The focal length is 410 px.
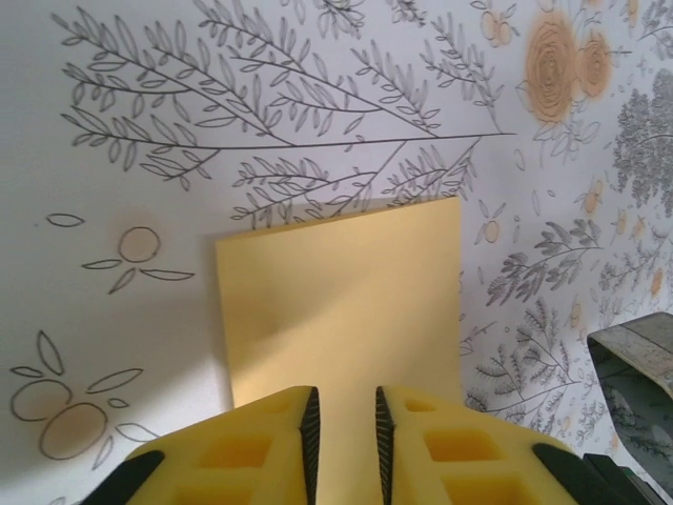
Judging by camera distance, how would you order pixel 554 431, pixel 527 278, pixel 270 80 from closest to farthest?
1. pixel 270 80
2. pixel 527 278
3. pixel 554 431

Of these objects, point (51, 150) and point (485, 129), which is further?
point (485, 129)

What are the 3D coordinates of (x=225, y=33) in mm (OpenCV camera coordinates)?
(-27, -51, 95)

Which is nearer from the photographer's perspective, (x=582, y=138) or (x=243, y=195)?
(x=243, y=195)

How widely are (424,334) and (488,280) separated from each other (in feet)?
0.137

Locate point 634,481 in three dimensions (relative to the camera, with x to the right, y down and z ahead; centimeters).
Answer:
(10.4, 8.0, 14.3)

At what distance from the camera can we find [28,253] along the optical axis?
0.079 meters

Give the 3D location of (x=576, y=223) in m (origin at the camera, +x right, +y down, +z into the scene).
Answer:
(0.124, -0.015, 0.212)

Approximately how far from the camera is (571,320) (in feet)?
0.738

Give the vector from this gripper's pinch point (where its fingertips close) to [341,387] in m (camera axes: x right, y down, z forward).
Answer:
(-0.001, 0.008, 0.037)

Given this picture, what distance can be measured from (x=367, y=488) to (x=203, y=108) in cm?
13.5

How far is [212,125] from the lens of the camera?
9.6 cm

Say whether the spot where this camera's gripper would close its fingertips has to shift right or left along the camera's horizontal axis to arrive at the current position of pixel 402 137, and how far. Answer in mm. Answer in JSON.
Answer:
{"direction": "right", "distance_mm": 18}

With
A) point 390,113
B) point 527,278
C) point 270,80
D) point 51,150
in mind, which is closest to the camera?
point 51,150

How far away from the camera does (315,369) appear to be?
4.86 inches

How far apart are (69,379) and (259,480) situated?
5.5cm

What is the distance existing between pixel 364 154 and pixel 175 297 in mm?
67

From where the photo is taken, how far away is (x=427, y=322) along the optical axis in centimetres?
15.1

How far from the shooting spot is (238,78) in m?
0.098

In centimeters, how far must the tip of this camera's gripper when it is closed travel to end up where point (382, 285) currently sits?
4.9

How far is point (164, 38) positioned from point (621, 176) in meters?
0.253

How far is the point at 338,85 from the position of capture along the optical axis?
115 millimetres

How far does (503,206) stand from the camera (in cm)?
17.1

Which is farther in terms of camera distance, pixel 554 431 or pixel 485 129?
pixel 554 431

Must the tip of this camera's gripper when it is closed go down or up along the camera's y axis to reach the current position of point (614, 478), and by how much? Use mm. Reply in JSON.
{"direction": "down", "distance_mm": 44}

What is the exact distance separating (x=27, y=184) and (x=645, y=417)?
0.542ft

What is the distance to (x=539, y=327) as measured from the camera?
20.4 cm
